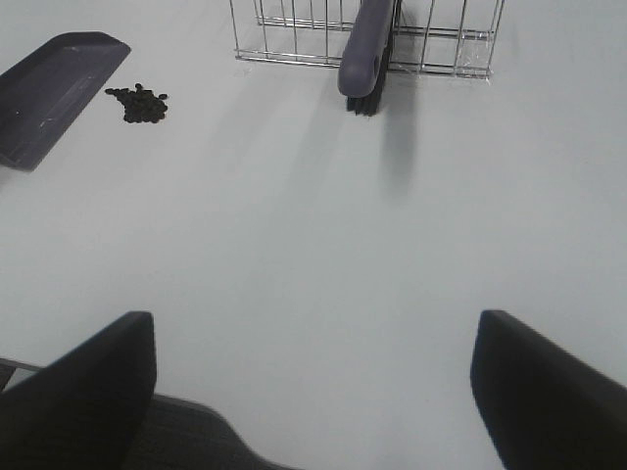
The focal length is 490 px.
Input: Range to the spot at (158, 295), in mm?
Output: Its depth is about 394 mm.
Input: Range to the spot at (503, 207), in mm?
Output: Its depth is about 438 mm.
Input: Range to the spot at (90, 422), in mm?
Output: Its depth is about 88 mm.
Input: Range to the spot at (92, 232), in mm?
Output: Its depth is about 436 mm.
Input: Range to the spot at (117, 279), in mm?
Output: Its depth is about 404 mm.
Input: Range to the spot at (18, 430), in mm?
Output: Its depth is about 69 mm.
